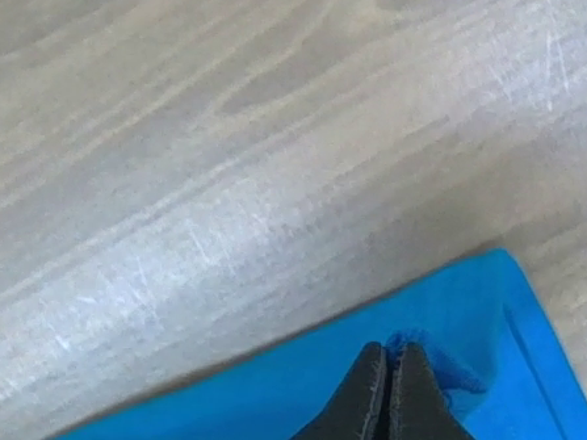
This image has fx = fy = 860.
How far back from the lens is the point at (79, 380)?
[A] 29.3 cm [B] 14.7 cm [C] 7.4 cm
A
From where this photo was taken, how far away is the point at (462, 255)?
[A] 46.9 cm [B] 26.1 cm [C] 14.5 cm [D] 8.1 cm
B
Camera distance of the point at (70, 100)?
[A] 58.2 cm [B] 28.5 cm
B
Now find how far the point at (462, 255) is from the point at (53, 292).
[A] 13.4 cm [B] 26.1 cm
A
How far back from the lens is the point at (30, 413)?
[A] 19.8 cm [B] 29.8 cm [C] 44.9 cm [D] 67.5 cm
B
